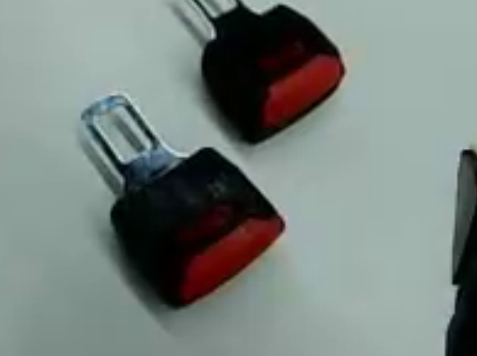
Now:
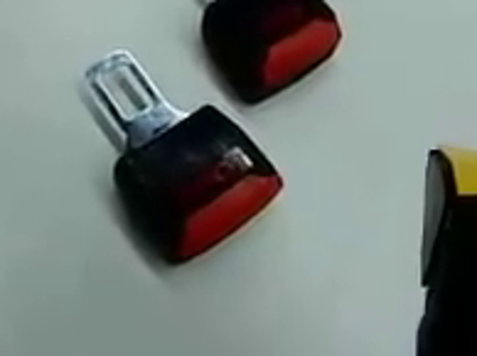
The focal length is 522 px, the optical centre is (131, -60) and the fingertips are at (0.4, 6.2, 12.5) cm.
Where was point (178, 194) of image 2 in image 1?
[177, 238]
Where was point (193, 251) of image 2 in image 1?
[193, 295]
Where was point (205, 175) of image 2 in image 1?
[205, 219]
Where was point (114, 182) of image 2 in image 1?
[112, 226]
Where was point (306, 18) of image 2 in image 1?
[308, 54]
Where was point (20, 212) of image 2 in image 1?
[18, 254]
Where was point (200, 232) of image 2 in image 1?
[201, 275]
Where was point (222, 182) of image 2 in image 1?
[223, 226]
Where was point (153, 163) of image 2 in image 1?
[152, 207]
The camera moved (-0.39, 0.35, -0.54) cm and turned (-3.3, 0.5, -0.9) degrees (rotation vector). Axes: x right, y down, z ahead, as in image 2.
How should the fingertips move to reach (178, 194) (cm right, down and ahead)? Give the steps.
Match in image 1: (177, 238)
Lens distortion: noticeable, but triangulation still works here
Without the rotation = (177, 238) rotated by (3.3, -0.5, 0.9) degrees = (167, 200)
Disparity in x = 167 - 178 = -11 px
Pixels from centre = 167 - 131 = 36 px
Depth = (focal length * move right - pixels from centre * move ahead) / disparity = (522 * (-0.39) - 36 * (-0.54)) / (-11) = (-203.58 - (-19.44)) / (-11) = -184.14 / (-11) = 16.7 cm
Right of the camera ≈ 1.7 cm
Down from the camera ≈ 8.9 cm
Offset = (right, down, depth) - fingertips = (1.7, 8.9, 16.7) - (0.4, 6.2, 12.5) = (1.3, 2.7, 4.2) cm
Between the fingers? no
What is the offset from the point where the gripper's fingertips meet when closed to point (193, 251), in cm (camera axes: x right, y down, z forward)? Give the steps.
Match in image 1: (193, 295)
Lens distortion: too large to triangulate
Depth by eye ≈ 16.9 cm
Right of the camera ≈ 2.3 cm
Down from the camera ≈ 11.6 cm
Offset = (right, down, depth) - fingertips = (2.3, 11.6, 16.9) - (0.4, 6.2, 12.5) = (1.9, 5.4, 4.4) cm
Between the fingers? no
